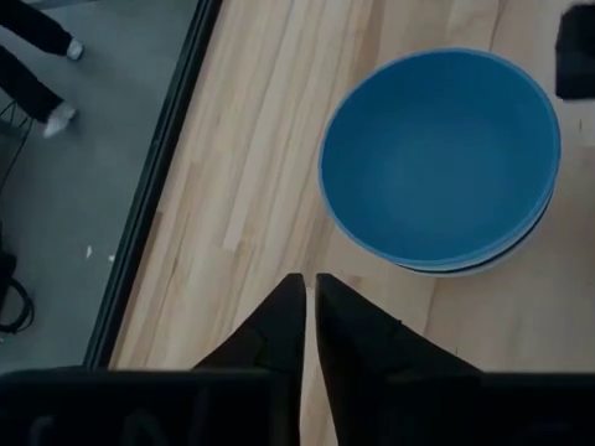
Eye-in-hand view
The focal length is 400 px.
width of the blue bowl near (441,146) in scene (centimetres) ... 13.7
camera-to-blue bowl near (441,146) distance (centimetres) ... 27.5
